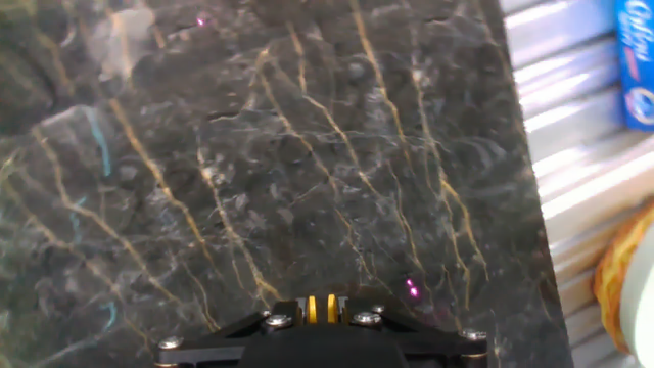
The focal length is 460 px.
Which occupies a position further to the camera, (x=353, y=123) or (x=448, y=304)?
(x=448, y=304)

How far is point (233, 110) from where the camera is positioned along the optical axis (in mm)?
267

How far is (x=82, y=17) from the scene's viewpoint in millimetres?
231

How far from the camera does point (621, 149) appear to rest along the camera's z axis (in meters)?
0.379

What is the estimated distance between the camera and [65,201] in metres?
0.252

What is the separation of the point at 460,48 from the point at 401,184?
0.318 ft

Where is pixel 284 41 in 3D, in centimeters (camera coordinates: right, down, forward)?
(-2.6, -7.9, 26.5)

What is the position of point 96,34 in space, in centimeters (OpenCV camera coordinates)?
(-11.8, -7.3, 23.5)

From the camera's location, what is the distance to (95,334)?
0.278 m

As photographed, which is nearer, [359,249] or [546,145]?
[359,249]

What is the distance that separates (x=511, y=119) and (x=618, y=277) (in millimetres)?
161

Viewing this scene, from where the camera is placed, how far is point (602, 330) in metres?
0.440

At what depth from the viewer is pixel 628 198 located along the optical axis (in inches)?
15.68

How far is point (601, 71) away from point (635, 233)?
136mm

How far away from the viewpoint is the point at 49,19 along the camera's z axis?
0.743 ft

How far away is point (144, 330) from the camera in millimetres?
288

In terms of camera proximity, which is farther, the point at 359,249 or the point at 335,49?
the point at 359,249

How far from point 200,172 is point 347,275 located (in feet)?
0.413

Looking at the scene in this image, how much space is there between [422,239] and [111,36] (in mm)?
236

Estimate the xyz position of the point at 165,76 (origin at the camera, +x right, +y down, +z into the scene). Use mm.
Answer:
(-89, -56, 250)

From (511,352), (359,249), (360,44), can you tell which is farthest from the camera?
(511,352)

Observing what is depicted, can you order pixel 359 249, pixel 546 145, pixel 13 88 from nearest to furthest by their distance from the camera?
1. pixel 13 88
2. pixel 359 249
3. pixel 546 145

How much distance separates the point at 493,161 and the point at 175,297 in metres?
0.237
